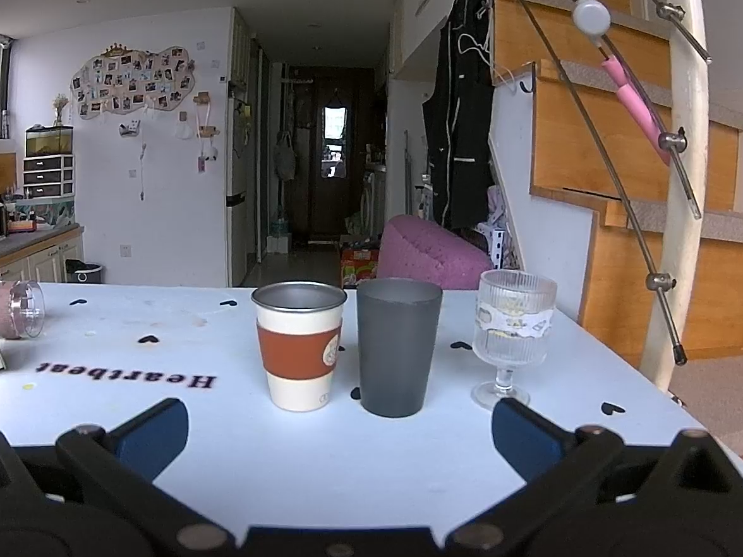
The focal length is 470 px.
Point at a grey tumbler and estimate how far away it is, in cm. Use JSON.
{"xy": [398, 310], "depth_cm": 37.9}
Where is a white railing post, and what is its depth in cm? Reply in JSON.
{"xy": [689, 73], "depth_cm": 40.2}
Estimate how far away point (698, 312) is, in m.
0.635
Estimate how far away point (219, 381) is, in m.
0.469
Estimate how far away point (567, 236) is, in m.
0.700
